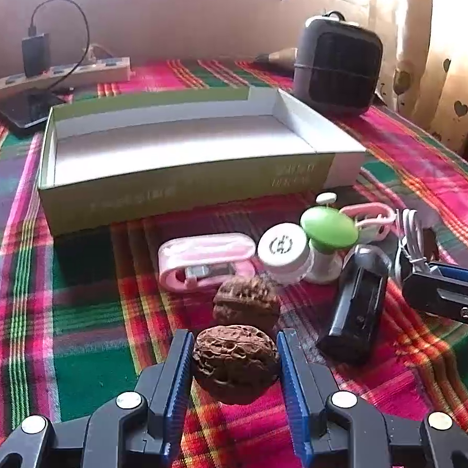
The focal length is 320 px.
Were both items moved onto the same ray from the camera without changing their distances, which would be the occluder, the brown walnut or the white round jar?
The brown walnut
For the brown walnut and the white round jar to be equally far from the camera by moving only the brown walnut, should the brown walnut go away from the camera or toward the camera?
Away from the camera
